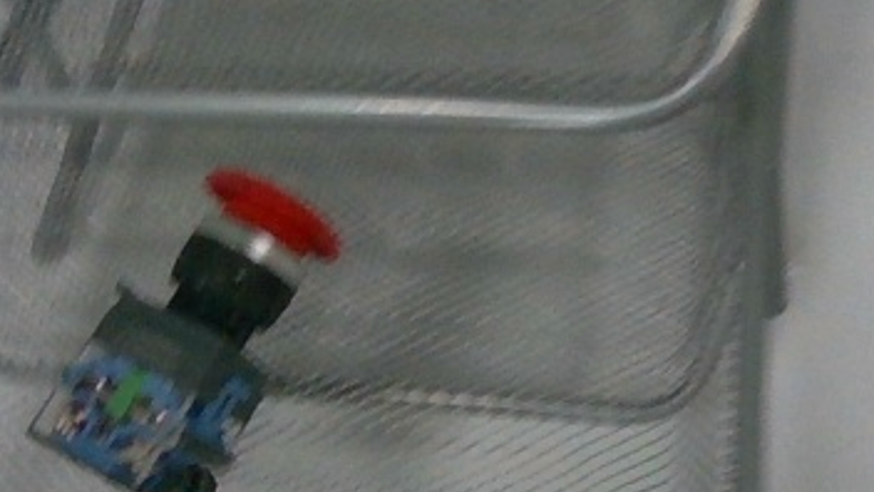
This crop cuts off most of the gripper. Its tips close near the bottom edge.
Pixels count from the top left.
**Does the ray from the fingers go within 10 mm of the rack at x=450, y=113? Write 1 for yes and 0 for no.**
0

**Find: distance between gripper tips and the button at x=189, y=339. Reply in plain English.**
The gap from the gripper tips to the button at x=189, y=339 is around 153 mm.

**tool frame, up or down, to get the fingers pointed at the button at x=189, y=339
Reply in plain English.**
In the gripper frame, pointing straight at the button at x=189, y=339 requires the gripper to move down.

